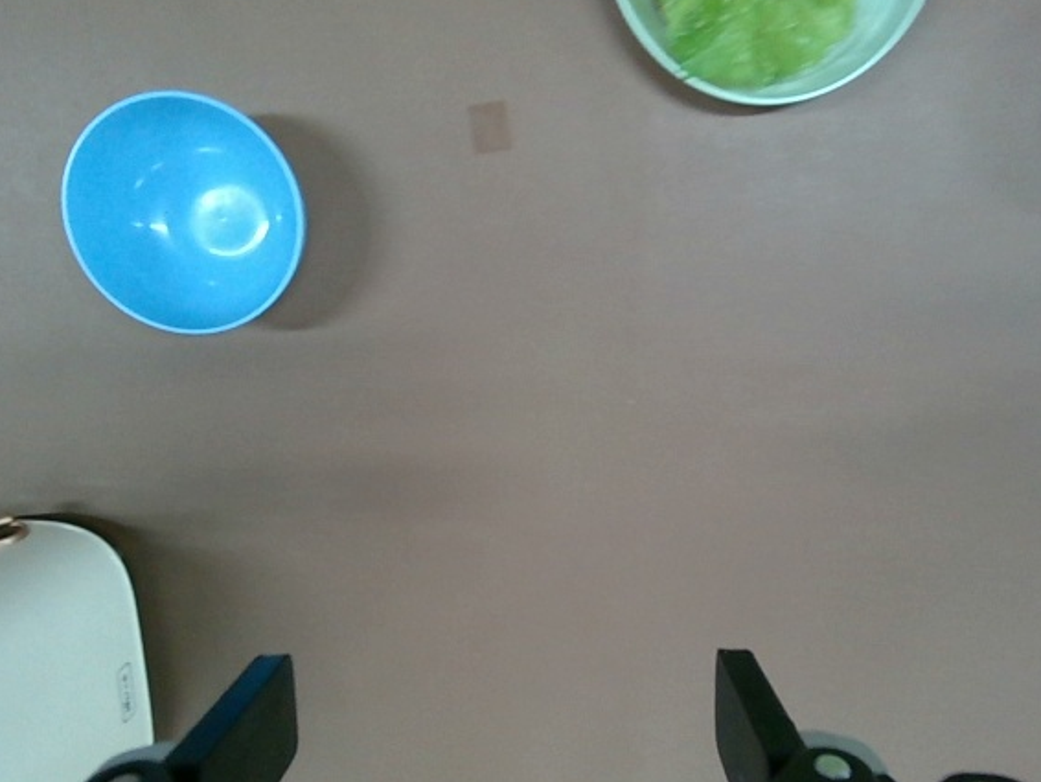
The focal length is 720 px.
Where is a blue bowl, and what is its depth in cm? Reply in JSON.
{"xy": [183, 203], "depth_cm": 44.5}
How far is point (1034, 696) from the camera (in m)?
0.556
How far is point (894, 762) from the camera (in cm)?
56.6
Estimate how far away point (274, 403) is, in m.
0.484
